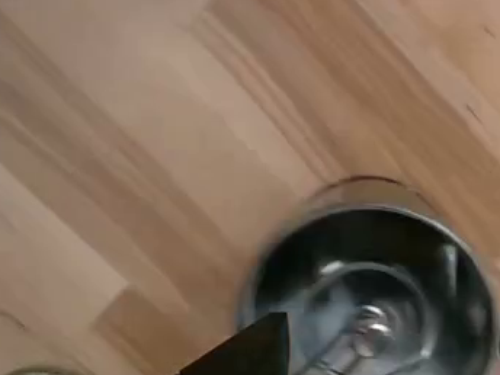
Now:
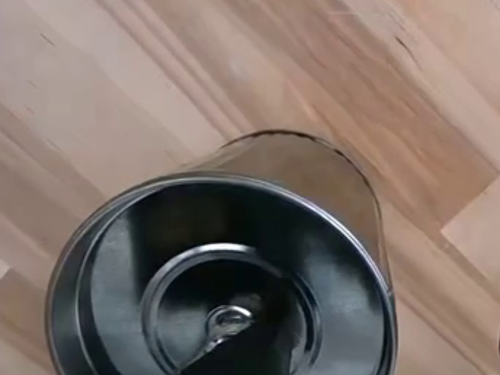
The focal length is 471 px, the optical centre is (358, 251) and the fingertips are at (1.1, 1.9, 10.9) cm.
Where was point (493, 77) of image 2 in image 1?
out of view
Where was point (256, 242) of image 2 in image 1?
[392, 260]
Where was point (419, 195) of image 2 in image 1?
[480, 233]
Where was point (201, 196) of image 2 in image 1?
[356, 224]
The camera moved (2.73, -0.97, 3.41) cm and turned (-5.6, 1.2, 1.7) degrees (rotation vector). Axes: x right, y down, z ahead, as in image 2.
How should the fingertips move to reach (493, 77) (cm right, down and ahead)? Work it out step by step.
Same point in image 1: out of view, so can't triangulate
Depth ≈ 16.9 cm
Right of the camera = (x − centre x) × depth ÷ focal length = (493 − 358) × 16.9 ÷ 471 = 4.8 cm
Down from the camera = (y − centre y) × depth ÷ focal length = (77 − 251) × 16.9 ÷ 471 = -6.2 cm
From the fingertips = (right, down, depth) − fingertips = (4.8, -6.2, 16.9) − (1.1, 1.9, 10.9) = (3.7, -8.1, 6.0) cm
Between the fingers? no
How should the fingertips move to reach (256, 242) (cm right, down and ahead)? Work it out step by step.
Same point in image 1: (392, 260)
Lens distortion: small
Corrected for the turn = (392, 260) rotated by (5.6, -1.2, -1.7) degrees = (382, 213)
Parallax in x = 382 − 256 = 126 px
Pixels from centre = 382 − 358 = 24 px
Depth = (focal length × move right − pixels from centre × move ahead) ÷ parallax = (471 × 2.73 − 24 × 3.41) ÷ 126 = (1285.83 − 81.84) ÷ 126 = 1203.99 ÷ 126 = 9.6 cm
Right of the camera = (x − centre x) × depth ÷ focal length = (256 − 358) × 9.6 ÷ 471 = -2.1 cm
Down from the camera = (y − centre y) × depth ÷ focal length = (242 − 251) × 9.6 ÷ 471 = -0.2 cm
From the fingertips = (right, down, depth) − fingertips = (-2.1, -0.2, 9.6) − (1.1, 1.9, 10.9) = (-3.2, -2.1, -1.3) cm
Between the fingers? no
